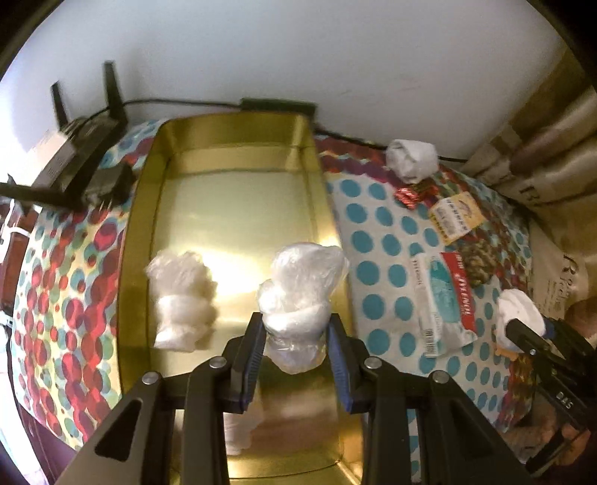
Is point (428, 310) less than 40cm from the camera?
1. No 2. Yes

2. Yes

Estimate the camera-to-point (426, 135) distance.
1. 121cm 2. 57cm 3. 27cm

3. 27cm

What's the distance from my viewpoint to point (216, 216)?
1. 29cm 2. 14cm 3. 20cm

3. 20cm

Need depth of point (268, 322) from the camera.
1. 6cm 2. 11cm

2. 11cm

